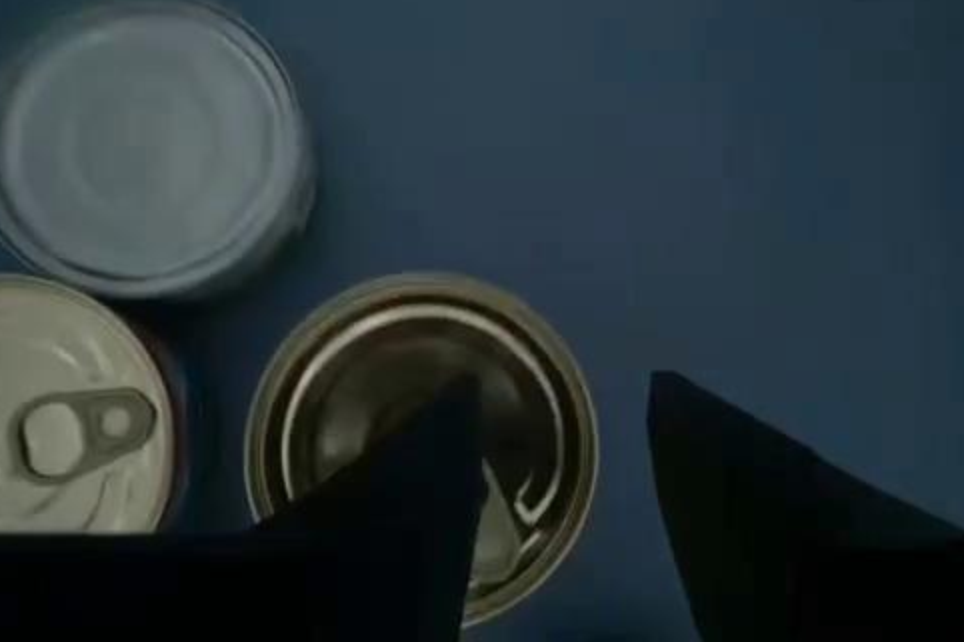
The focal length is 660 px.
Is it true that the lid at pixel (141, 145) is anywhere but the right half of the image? Yes.
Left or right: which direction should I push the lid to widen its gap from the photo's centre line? Left.
